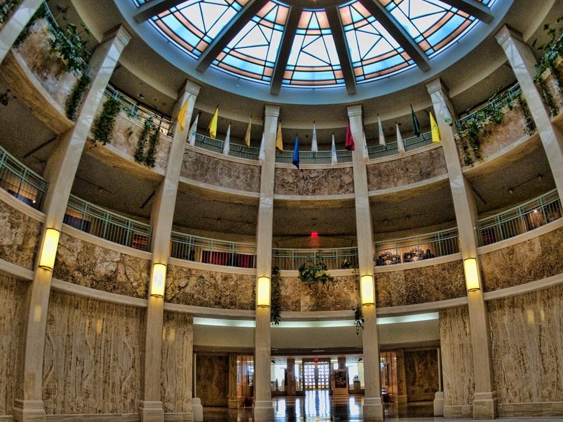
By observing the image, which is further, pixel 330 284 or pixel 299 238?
pixel 299 238

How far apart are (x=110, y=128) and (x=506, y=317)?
13.1 metres

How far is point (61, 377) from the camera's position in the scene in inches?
492

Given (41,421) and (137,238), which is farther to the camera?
(137,238)

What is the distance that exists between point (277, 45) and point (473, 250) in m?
9.78

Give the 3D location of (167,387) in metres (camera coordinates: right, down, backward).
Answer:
(-3.40, 5.37, -14.23)

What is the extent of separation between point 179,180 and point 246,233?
178 inches

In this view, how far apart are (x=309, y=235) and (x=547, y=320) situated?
9.94m

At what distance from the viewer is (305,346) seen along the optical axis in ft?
60.6

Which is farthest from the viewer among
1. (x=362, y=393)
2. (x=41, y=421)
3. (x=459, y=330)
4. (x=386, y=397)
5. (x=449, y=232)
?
(x=362, y=393)

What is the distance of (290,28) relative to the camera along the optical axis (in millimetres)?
15902

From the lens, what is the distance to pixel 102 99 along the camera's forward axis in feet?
47.4

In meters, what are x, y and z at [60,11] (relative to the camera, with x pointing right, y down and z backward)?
(-6.26, -5.69, -14.11)

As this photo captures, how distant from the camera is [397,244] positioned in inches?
718

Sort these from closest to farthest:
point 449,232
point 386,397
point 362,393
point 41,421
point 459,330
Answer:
point 41,421
point 459,330
point 449,232
point 386,397
point 362,393

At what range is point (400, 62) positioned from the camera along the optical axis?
16.9 meters

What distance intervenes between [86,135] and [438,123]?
1129 centimetres

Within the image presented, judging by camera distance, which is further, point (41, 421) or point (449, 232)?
point (449, 232)

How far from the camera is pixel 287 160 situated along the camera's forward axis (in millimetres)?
18131

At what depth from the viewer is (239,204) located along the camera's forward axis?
17.4 m

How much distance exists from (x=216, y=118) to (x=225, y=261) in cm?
525

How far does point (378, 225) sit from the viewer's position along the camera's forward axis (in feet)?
61.6

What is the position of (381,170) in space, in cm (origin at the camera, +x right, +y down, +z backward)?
(372, -148, -1671)
